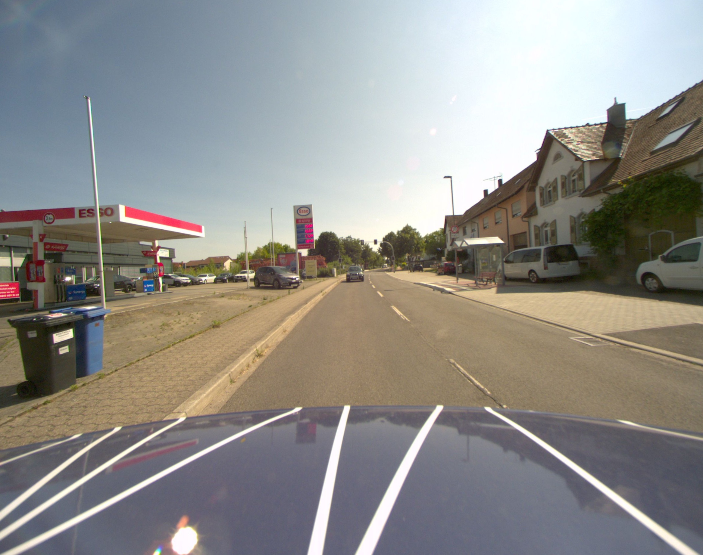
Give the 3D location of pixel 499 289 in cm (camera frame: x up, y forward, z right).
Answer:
(-60, 1350, 717)

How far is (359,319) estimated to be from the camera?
8488 mm

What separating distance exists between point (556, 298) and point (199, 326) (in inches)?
469

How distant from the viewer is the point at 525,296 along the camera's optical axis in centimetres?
1115

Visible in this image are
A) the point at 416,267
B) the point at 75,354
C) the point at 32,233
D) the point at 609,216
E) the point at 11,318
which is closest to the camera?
the point at 75,354

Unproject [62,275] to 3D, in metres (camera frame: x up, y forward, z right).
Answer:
(0.09, 13.56, -14.55)

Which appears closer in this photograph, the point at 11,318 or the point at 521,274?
the point at 11,318

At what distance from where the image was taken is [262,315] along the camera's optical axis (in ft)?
30.1

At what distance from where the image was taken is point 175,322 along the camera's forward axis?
8129mm

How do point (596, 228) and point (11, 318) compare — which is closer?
point (11, 318)

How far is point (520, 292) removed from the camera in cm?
1225

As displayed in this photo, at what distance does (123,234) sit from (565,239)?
27.6 meters

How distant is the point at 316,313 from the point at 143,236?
49.9ft

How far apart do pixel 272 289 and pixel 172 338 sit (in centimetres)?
1335

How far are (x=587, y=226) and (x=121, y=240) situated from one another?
26.7m

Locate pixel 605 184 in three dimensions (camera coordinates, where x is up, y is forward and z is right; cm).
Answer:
(458, 1354, 1245)

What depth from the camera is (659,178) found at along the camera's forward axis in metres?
10.9

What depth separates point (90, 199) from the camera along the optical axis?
8289mm

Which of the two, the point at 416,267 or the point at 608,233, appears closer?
the point at 608,233

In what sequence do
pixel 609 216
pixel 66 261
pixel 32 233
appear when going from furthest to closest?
1. pixel 66 261
2. pixel 32 233
3. pixel 609 216

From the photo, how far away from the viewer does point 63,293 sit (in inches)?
535

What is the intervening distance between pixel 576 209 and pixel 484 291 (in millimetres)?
8700

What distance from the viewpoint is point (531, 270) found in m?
15.4
